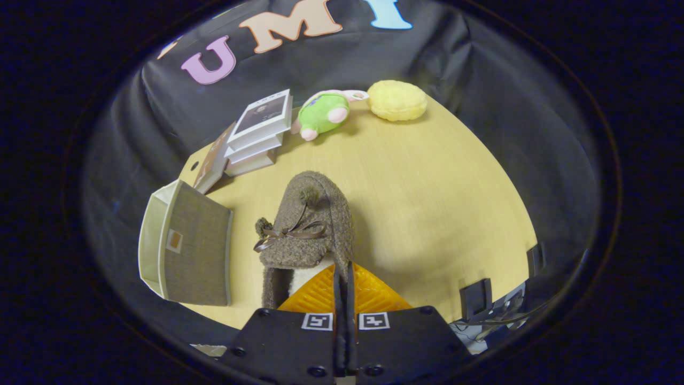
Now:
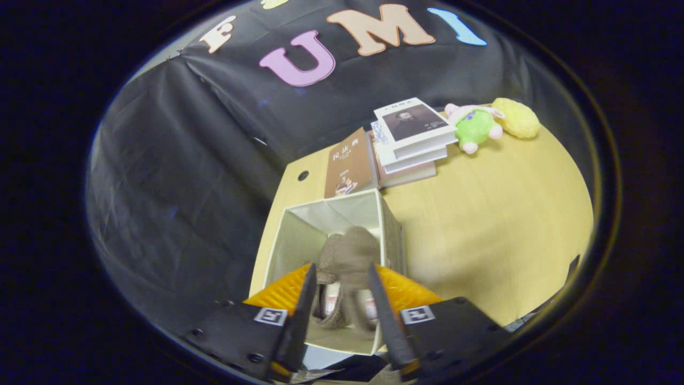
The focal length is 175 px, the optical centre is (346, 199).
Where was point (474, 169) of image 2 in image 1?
[312, 156]
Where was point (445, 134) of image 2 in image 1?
[272, 124]
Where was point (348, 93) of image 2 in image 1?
[242, 87]
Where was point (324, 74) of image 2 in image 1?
[225, 72]
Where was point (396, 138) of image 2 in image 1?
[237, 131]
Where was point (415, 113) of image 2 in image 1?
[270, 105]
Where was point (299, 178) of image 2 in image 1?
[191, 168]
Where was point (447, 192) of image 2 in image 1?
[274, 180]
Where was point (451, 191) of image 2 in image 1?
[277, 179]
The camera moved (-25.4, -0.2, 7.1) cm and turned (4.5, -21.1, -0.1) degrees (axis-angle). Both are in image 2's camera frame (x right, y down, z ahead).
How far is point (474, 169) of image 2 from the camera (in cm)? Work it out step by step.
Match in image 1: (312, 156)
Lens distortion: too large to triangulate
Estimated depth ≈ 34.9 cm
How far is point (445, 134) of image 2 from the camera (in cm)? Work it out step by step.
Match in image 1: (272, 124)
Lens distortion: too large to triangulate
Estimated depth ≈ 32.5 cm
